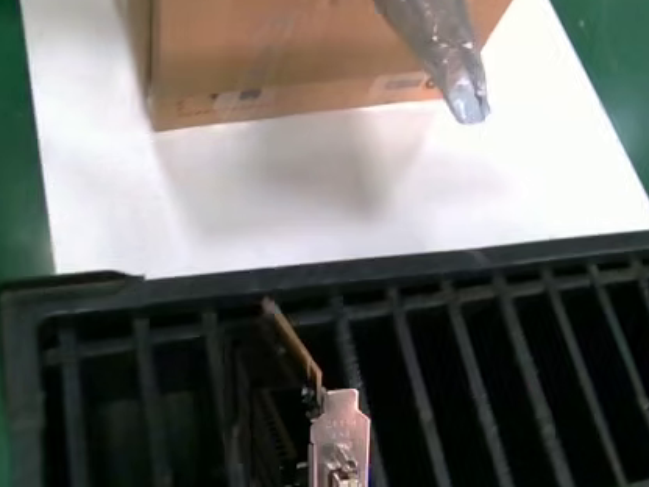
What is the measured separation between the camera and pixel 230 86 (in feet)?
1.73

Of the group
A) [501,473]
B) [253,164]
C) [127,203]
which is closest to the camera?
[501,473]

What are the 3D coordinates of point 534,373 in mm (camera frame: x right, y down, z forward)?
(135, 84, 392)

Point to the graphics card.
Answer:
(323, 431)

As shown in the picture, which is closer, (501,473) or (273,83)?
(501,473)

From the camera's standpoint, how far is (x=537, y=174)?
64.3 centimetres

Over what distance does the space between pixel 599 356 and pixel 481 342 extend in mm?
84

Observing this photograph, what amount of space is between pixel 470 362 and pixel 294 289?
12.5 centimetres

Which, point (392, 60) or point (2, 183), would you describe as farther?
point (2, 183)

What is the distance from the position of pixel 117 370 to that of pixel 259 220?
0.22 m

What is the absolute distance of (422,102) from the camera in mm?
647

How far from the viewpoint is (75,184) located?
1.681 feet

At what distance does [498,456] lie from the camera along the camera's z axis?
0.36 meters

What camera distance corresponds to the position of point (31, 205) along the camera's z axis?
3.551 ft

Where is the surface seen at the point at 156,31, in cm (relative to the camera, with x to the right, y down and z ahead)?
(-12.1, -15.2, 44.8)

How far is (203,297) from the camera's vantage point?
0.34 meters

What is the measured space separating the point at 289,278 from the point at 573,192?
0.41m

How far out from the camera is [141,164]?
535 mm
